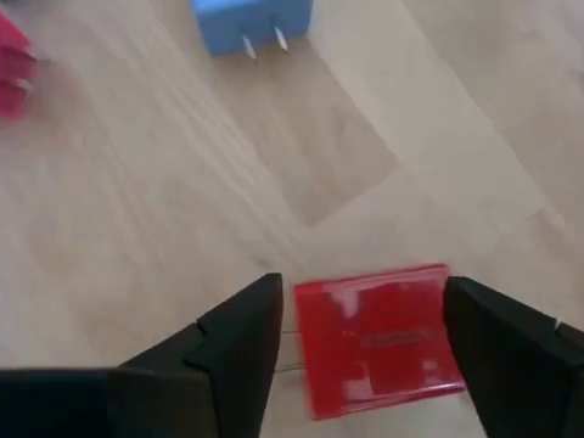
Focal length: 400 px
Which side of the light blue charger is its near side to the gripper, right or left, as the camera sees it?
Right
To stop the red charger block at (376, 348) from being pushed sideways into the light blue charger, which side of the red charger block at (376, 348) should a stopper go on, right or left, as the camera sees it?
Left
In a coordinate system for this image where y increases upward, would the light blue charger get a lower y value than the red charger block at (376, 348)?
No
